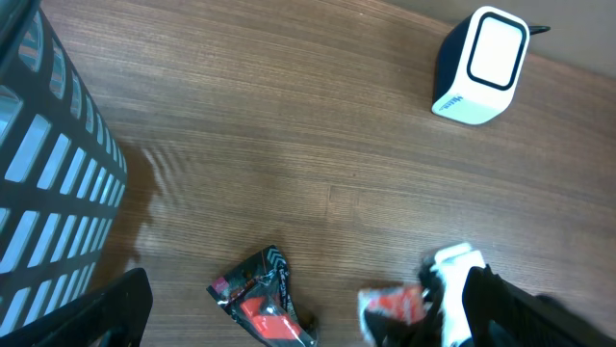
- the spot at (22,149) depth estimate (mm): 111
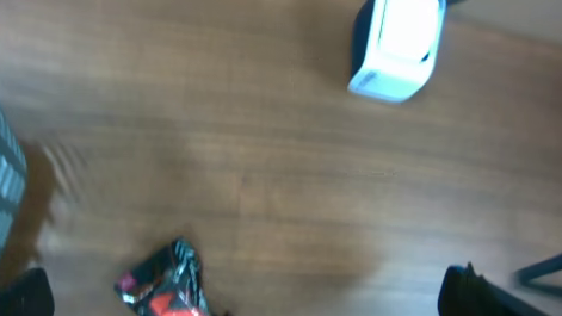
- the spot at (436,26) depth estimate (mm): 482
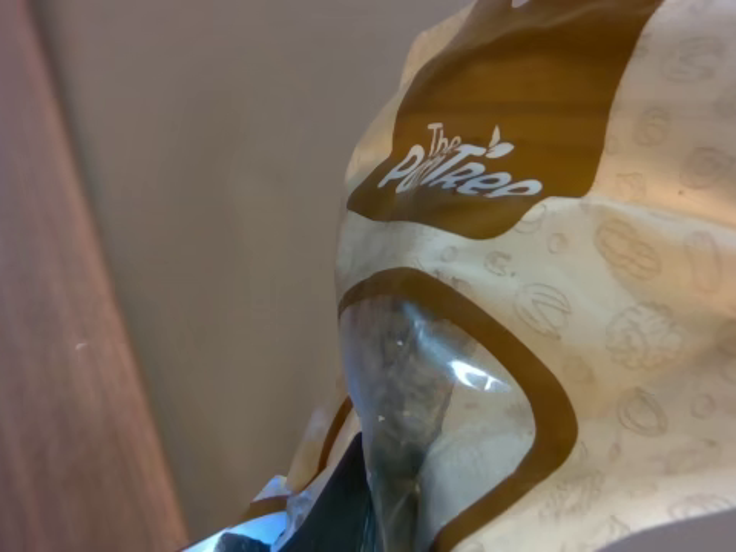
- the spot at (26,126) depth estimate (mm): 317
